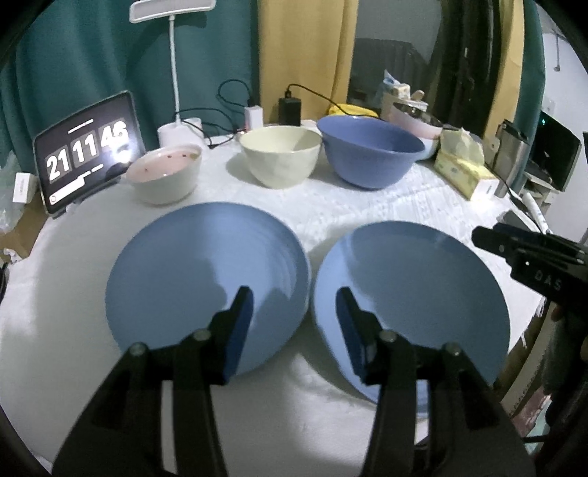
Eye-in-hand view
The real width of the cream bowl seen at (280, 155) is roughly 9.6 cm.
When the plate seen at (184, 267) and the blue bowl seen at (370, 153) are compared by camera distance, the farther is the blue bowl.
From the viewpoint of this photo, the cream bowl seen at (280, 155) is 25.9 cm away.
